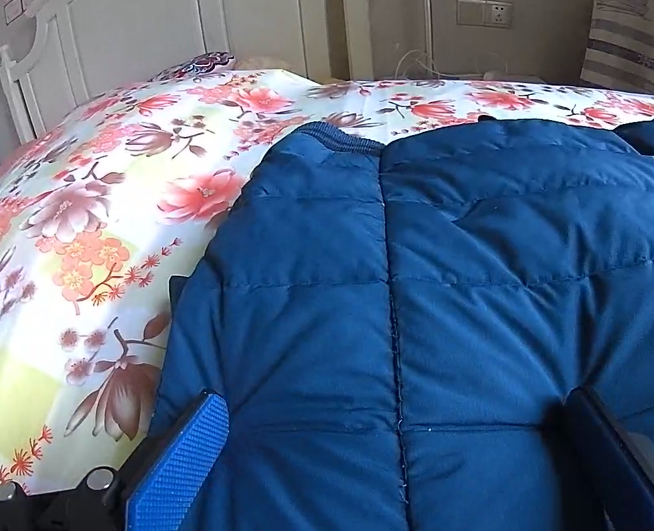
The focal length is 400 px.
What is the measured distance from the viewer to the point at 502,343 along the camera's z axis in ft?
0.38

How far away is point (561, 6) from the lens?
2.959ft

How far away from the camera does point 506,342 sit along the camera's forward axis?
0.376 ft

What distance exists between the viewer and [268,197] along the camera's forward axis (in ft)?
0.61

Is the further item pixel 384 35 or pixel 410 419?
pixel 384 35

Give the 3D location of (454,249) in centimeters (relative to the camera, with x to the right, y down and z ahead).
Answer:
(4.7, -0.6, 14.2)

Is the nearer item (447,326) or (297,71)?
(447,326)

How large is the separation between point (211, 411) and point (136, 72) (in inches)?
58.30

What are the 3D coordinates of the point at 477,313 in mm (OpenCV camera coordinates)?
(48, 16, 123)

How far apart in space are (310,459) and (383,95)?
454 mm

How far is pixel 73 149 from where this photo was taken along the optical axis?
35.0 cm

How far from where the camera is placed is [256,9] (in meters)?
1.05

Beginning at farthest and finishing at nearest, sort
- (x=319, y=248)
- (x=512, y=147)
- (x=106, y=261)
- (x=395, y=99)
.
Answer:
1. (x=395, y=99)
2. (x=106, y=261)
3. (x=512, y=147)
4. (x=319, y=248)

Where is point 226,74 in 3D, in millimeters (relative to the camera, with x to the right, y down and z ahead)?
(-153, -272, 520)

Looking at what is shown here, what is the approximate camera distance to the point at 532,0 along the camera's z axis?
918mm

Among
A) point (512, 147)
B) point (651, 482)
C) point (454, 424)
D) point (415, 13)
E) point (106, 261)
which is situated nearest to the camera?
point (651, 482)

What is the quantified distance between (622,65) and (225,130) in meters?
0.95

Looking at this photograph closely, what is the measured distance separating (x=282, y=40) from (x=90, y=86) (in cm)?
79.3

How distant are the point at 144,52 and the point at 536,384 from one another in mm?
1497

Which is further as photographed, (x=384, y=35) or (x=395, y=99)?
(x=384, y=35)

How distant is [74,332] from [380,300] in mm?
190

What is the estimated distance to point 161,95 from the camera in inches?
17.48

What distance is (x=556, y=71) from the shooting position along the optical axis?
1039 millimetres
